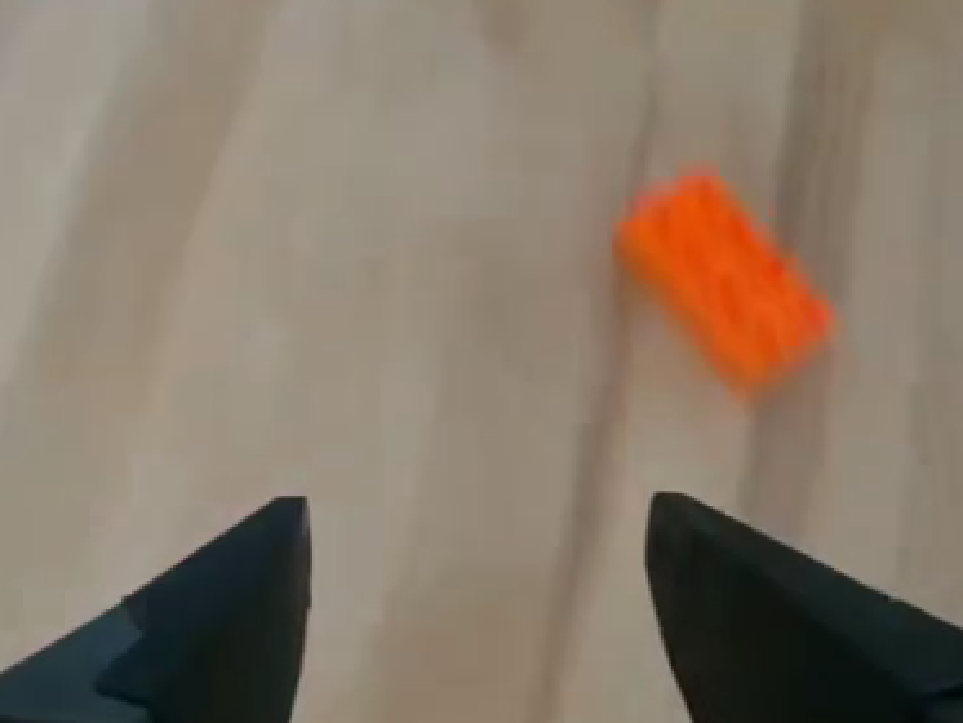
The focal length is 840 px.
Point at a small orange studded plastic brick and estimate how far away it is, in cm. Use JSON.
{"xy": [700, 254], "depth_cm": 25.0}
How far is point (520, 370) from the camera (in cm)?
26.2
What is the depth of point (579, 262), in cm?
27.1
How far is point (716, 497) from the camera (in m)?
0.249
